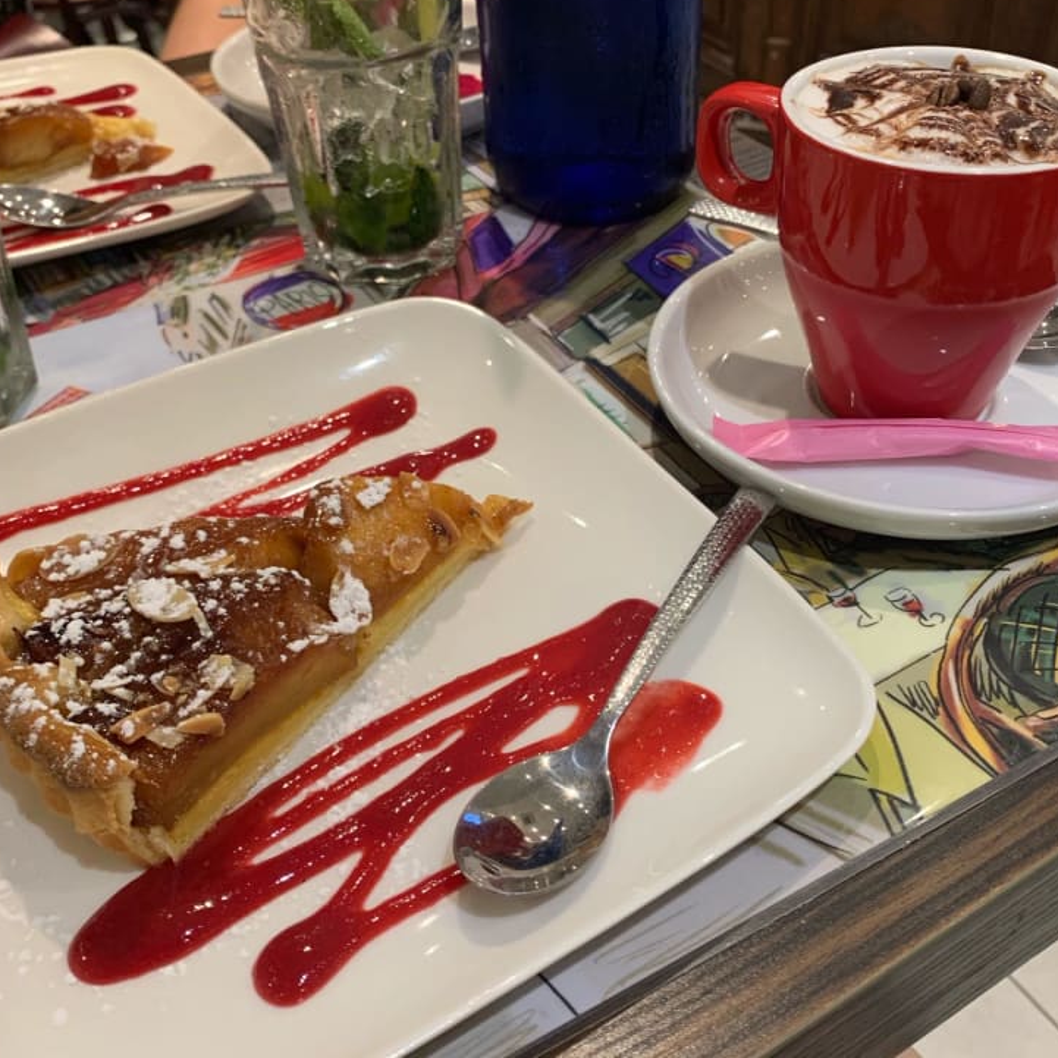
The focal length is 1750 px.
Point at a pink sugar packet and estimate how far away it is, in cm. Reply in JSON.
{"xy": [914, 440], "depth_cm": 48.3}
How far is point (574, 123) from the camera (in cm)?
60.2
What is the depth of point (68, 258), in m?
0.613
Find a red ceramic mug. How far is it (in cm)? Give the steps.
Pixel: (911, 238)
Endpoints: (700, 118), (1044, 314)
Span in the image = √((1044 - 700)² + (314 - 118)²) = 396 px
Real span ≈ 10.7 cm
Distance from the camera = focal length · real span / span in the image = 1750 · 10.7 / 396 = 47.3 cm
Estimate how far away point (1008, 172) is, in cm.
44.4
